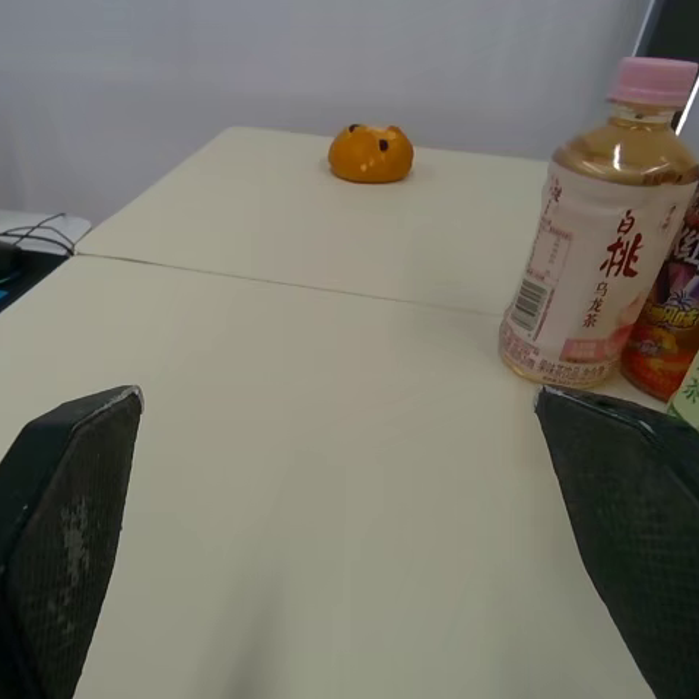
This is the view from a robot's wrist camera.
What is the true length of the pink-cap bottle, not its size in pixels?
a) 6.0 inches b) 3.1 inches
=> a
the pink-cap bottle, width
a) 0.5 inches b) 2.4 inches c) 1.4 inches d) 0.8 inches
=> b
